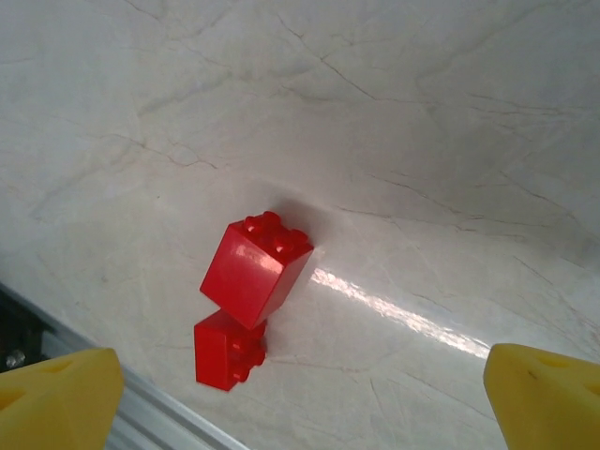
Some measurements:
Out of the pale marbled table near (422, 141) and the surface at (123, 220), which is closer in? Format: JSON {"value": "pale marbled table near (422, 141)"}
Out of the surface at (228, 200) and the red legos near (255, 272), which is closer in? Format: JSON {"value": "red legos near (255, 272)"}
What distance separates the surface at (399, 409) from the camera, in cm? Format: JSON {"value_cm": 17.4}
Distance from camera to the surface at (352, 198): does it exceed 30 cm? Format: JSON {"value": false}
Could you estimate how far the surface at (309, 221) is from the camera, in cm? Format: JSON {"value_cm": 17.7}
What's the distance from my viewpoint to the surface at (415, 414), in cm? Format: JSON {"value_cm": 17.1}
